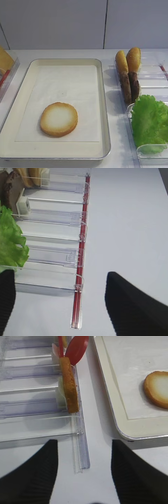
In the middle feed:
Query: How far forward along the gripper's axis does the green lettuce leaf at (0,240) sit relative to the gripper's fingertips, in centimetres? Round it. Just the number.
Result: 16
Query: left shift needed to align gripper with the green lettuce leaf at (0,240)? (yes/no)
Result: yes
